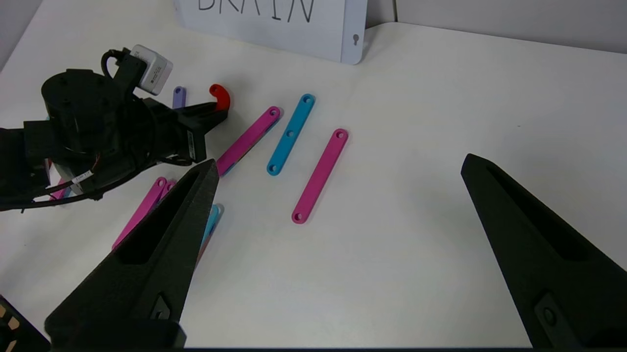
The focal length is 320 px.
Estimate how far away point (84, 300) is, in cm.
7.9
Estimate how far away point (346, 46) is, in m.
0.412
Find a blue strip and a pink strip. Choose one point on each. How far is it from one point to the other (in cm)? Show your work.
Blue strip: pixel (307, 99), depth: about 43.2 cm
Pink strip: pixel (336, 144), depth: about 39.5 cm
Offset in the image plane: about 7.5 cm
Depth offset = 43.2 - 39.5 = 3.7 cm
Total distance = sqrt(offset in the image plane^2 + depth offset^2) = sqrt(7.5^2 + 3.7^2) = 8.4 cm
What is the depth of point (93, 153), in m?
0.313
